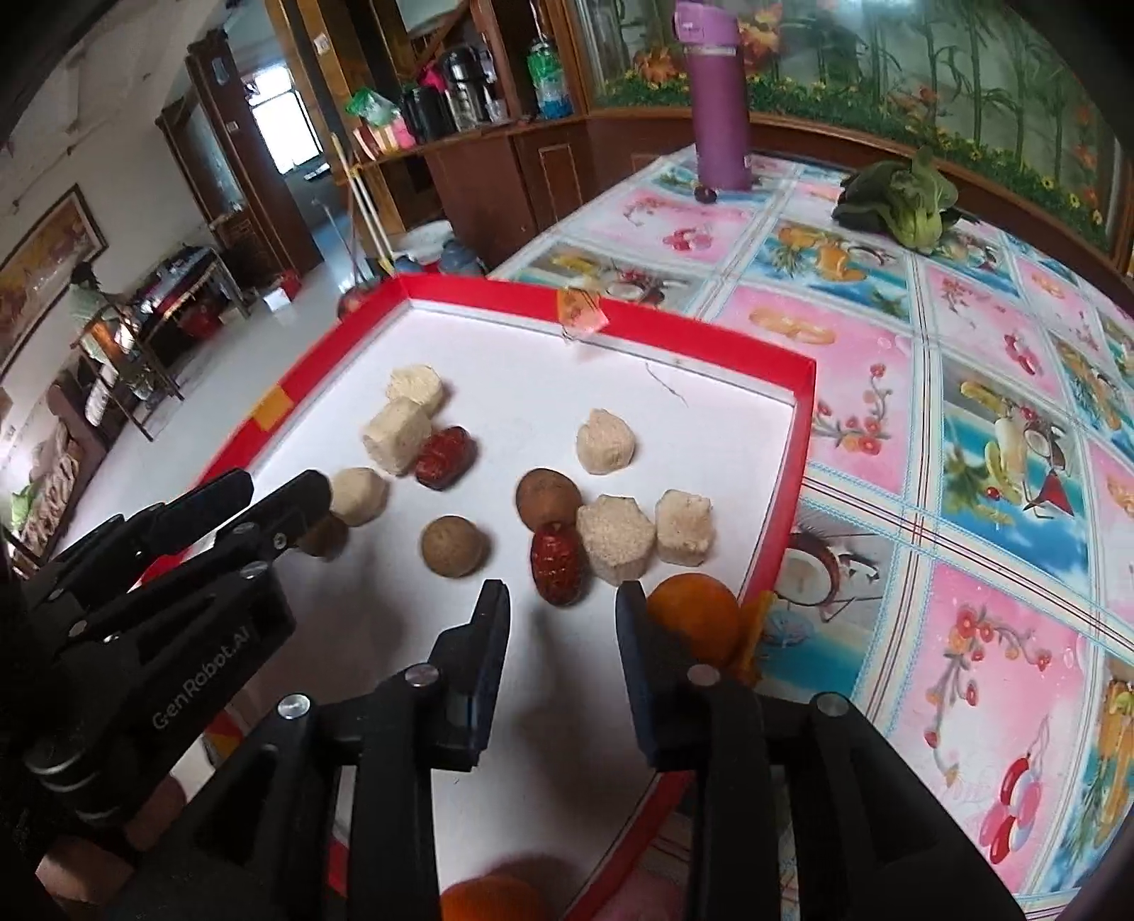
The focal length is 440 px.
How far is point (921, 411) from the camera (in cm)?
16.8
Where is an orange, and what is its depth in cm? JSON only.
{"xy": [691, 606], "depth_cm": 11.4}
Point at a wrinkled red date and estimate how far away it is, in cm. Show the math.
Location: (446, 455)
Opposite edges: (420, 481), (468, 433)
Size in pixels = √((468 − 420)² + (481 − 433)²) = 68 px
Physical size ≈ 2.8 cm
Depth = focal length × physical size / size in pixels = 440 × 2.8 / 68 = 18.1 cm
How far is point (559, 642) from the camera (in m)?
0.139
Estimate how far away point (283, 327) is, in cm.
220.8
